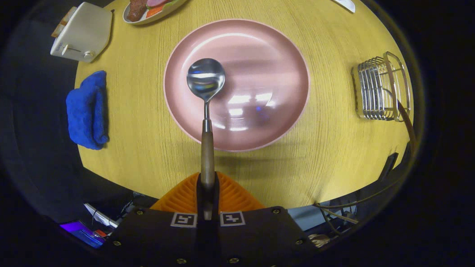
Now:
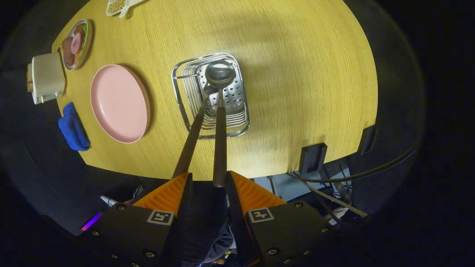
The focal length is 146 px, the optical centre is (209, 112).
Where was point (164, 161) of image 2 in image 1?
[272, 189]
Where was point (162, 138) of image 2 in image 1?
[294, 150]
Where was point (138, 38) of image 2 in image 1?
[280, 15]
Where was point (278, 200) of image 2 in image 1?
on the gripper
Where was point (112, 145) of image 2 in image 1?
[160, 155]
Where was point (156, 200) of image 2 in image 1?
on the gripper
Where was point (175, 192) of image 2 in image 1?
on the gripper
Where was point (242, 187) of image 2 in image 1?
on the gripper
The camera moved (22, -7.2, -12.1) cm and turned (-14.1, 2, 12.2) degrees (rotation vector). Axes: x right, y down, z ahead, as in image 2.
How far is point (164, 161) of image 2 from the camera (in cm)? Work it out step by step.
Same point in image 1: (272, 189)
Lens distortion: too large to triangulate
Estimated depth ~ 32.2 cm
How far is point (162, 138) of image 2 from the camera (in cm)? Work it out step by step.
Same point in image 1: (294, 150)
Lens distortion: too large to triangulate
Estimated depth ~ 30.2 cm
